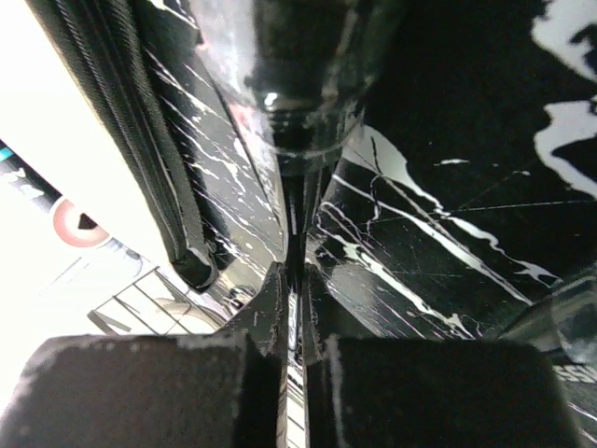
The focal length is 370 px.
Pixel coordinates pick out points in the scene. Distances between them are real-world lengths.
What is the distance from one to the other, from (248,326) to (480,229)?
55mm

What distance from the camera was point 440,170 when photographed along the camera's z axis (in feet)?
0.228

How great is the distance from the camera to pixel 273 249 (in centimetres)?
16.8

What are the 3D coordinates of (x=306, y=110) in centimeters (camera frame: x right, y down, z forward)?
(0.1, -1.8, 5.7)

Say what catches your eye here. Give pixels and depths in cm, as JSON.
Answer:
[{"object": "thin racket shaft", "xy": [291, 219], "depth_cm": 9.0}]

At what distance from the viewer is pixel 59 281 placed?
0.729 metres

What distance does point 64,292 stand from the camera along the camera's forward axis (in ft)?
2.392

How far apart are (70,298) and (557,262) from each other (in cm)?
85.0

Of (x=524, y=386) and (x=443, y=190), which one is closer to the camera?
(x=524, y=386)

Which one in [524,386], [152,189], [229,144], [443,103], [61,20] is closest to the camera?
[524,386]

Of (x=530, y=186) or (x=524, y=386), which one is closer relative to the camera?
(x=524, y=386)

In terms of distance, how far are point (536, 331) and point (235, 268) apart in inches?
7.84

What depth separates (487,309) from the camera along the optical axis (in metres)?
0.094

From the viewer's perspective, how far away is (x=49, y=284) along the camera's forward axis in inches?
28.43

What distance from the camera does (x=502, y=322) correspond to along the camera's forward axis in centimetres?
9.4

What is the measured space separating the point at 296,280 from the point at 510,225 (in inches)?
2.90

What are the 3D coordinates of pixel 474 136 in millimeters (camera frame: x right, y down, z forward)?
(28, -15, 60)

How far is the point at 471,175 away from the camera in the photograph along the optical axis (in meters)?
0.066
